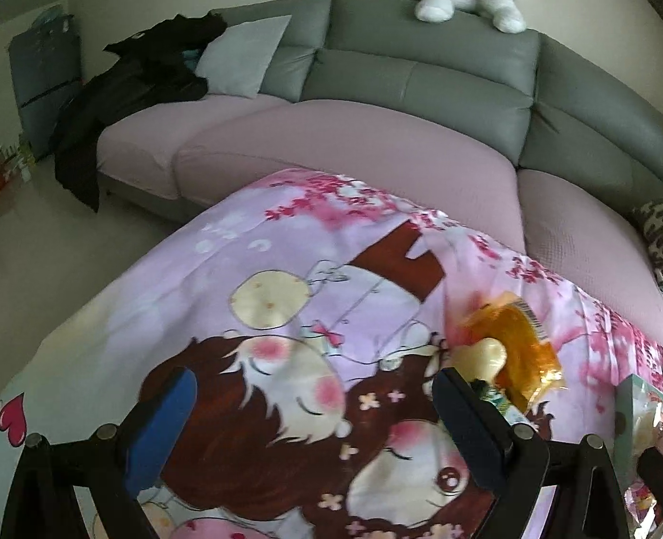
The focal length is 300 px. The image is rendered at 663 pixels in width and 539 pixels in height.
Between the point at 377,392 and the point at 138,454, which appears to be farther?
the point at 377,392

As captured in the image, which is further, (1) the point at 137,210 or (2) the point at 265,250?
(1) the point at 137,210

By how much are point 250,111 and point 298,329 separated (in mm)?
782

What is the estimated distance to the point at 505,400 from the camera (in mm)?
174

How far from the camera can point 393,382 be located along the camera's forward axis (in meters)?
0.204

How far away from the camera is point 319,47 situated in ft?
2.985

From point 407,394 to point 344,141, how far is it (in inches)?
19.91

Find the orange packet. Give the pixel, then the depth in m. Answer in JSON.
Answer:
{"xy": [520, 346], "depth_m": 0.195}

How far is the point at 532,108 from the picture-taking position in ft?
2.228

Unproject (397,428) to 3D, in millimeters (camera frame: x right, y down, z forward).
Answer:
(48, 109, 180)

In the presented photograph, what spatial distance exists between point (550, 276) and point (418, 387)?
0.266 metres

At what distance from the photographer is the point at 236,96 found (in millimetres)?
899

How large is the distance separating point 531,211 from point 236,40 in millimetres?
1174

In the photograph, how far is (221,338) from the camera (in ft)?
0.682

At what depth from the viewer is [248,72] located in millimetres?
892

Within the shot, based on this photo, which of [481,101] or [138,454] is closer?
[138,454]

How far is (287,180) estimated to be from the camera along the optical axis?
0.398m

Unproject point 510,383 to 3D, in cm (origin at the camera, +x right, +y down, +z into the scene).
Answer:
(14.9, 9.0, 19.7)
